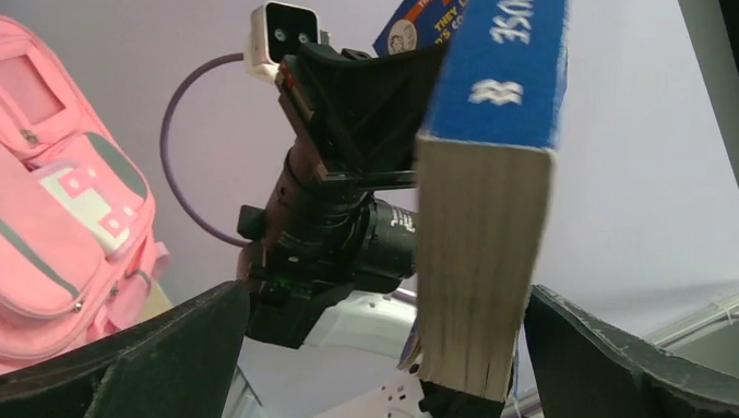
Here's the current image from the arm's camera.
Question: Can you tell if the point at (193, 148) is more than 30 cm away from the camera? (Y/N)
Answer: Y.

Question: Which is closest to the camera between the point at (15, 277) and the point at (235, 166)?
Answer: The point at (15, 277).

Question: the camera and the point at (710, 211) more than 180 cm apart? (Y/N)
Answer: N.

